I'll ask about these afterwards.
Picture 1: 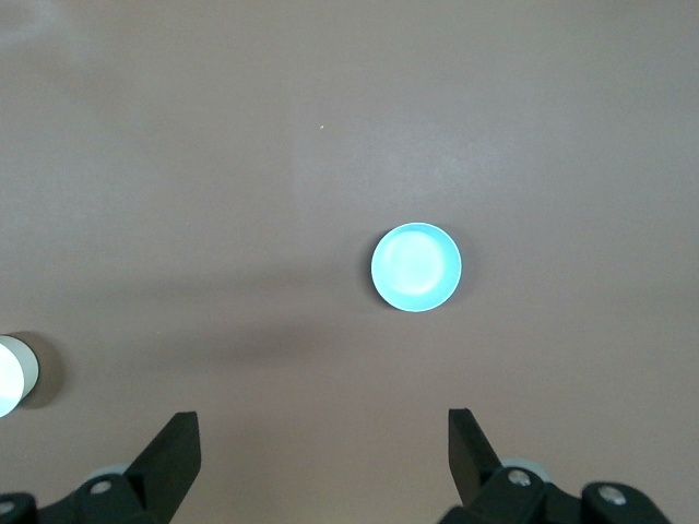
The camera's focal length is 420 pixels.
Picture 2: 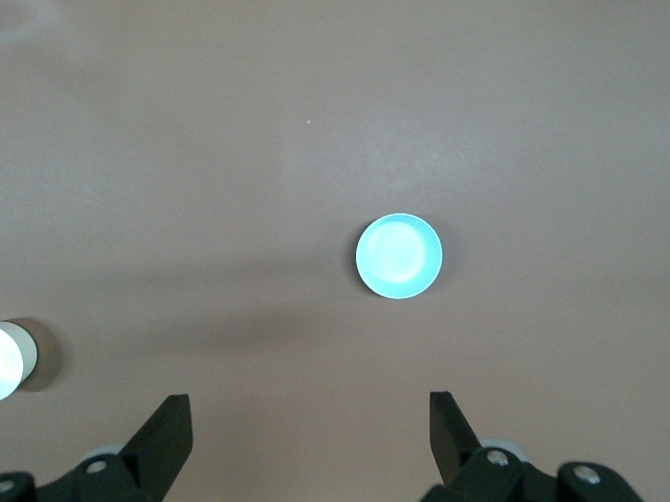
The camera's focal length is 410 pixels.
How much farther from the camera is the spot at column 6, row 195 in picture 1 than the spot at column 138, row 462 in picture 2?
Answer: 47.8 cm.
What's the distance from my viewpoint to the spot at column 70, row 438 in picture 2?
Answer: 64.2 cm.
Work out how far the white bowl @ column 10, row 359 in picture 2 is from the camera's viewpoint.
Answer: 55.4 cm.
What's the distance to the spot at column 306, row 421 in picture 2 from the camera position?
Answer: 64.0 cm.
